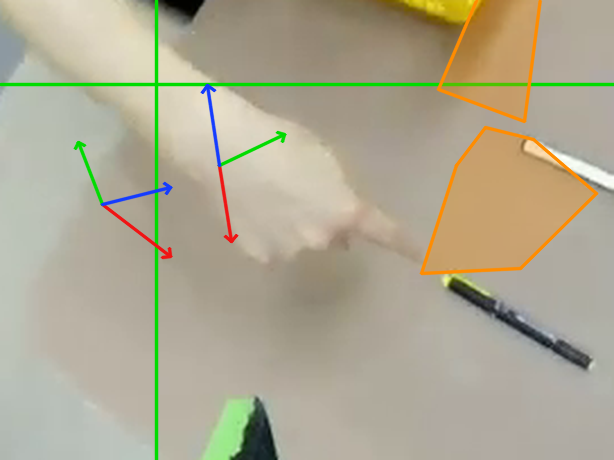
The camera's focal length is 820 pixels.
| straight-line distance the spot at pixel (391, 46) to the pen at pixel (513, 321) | 259 millimetres |
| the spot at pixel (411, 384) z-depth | 624 millimetres |
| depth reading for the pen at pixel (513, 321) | 606 millimetres |
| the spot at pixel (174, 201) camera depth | 724 millimetres |
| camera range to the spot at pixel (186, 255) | 708 millimetres |
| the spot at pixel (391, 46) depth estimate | 692 millimetres |
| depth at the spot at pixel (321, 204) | 513 millimetres |
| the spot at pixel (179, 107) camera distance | 504 millimetres |
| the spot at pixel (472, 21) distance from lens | 673 millimetres |
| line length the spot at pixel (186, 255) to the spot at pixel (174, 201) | 51 millimetres |
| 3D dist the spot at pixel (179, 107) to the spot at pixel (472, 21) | 297 millimetres |
